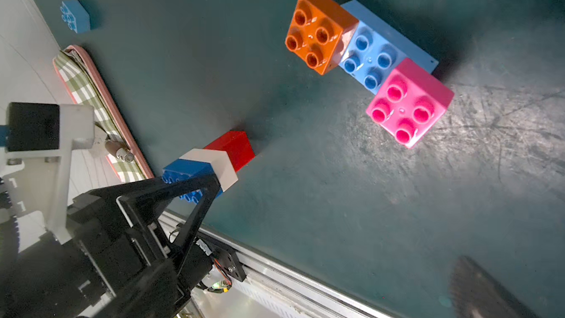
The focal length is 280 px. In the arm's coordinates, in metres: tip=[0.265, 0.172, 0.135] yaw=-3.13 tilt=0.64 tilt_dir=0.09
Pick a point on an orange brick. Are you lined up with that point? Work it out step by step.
Orange brick: at (318, 32)
Spot straight below the gripper: (399, 149)
Error right in the image ~ -0.054 m
Error up in the image ~ 0.053 m
Image right, in the arm's axes = (cos(yaw), sin(yaw)) = (cos(-3.13), sin(-3.13)) = (-1.000, -0.012)
Image up, in the arm's axes = (-sin(yaw), cos(yaw)) = (0.012, -1.000)
Move = error right * image right + error up * image up = -0.054 * (-1.000, -0.012) + 0.053 * (0.012, -1.000) = (0.055, -0.052) m
Goal = tip + move = (0.265, 0.172) + (0.055, -0.052) = (0.320, 0.120) m
Distance to move = sqrt(0.055**2 + (-0.052)**2) = 0.076 m
Lined up (within 0.02 m)? 0.076 >= 0.02, so no
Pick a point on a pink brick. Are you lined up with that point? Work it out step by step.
Pink brick: at (409, 102)
Spot straight below the gripper: (399, 149)
Error right in the image ~ 0.000 m
Error up in the image ~ 0.026 m
Image right, in the arm's axes = (cos(yaw), sin(yaw)) = (cos(-3.13), sin(-3.13)) = (-1.000, -0.012)
Image up, in the arm's axes = (-sin(yaw), cos(yaw)) = (0.012, -1.000)
Move = error right * image right + error up * image up = 0.000 * (-1.000, -0.012) + 0.026 * (0.012, -1.000) = (0.000, -0.026) m
Goal = tip + move = (0.265, 0.172) + (0.000, -0.026) = (0.265, 0.146) m
Distance to move = sqrt(0.000**2 + (-0.026)**2) = 0.026 m
Lined up (within 0.02 m)? 0.026 >= 0.02, so no
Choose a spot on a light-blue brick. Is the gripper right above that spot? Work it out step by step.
Light-blue brick: at (373, 52)
Spot straight below the gripper: (399, 149)
Error right in the image ~ -0.031 m
Error up in the image ~ 0.040 m
Image right, in the arm's axes = (cos(yaw), sin(yaw)) = (cos(-3.13), sin(-3.13)) = (-1.000, -0.012)
Image up, in the arm's axes = (-sin(yaw), cos(yaw)) = (0.012, -1.000)
Move = error right * image right + error up * image up = -0.031 * (-1.000, -0.012) + 0.040 * (0.012, -1.000) = (0.031, -0.040) m
Goal = tip + move = (0.265, 0.172) + (0.031, -0.040) = (0.296, 0.132) m
Distance to move = sqrt(0.031**2 + (-0.040)**2) = 0.051 m
Lined up (within 0.02 m)? 0.051 >= 0.02, so no
